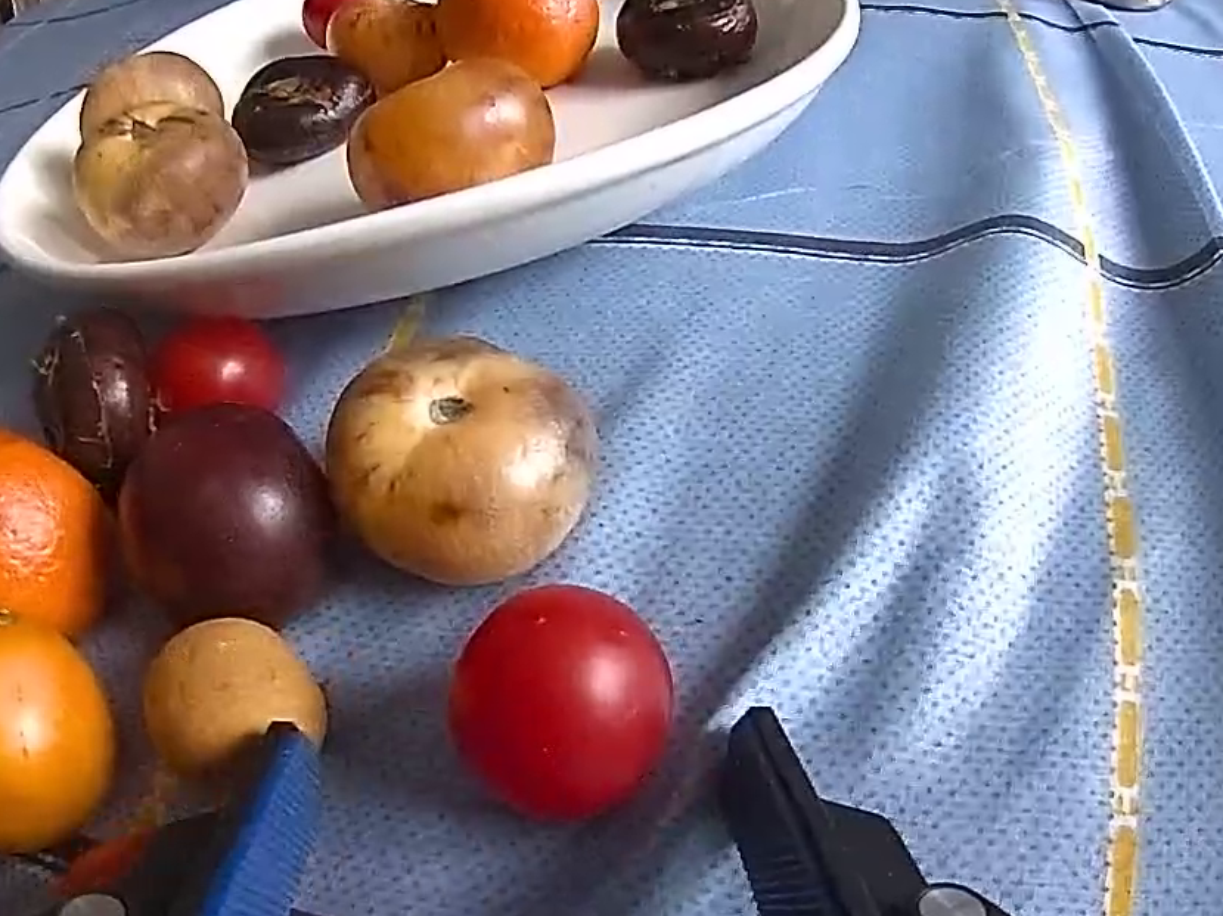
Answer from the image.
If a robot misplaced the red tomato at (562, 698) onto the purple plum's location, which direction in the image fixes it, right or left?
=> right
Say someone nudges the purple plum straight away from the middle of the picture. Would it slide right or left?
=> left
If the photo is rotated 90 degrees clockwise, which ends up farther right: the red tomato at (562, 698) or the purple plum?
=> the purple plum
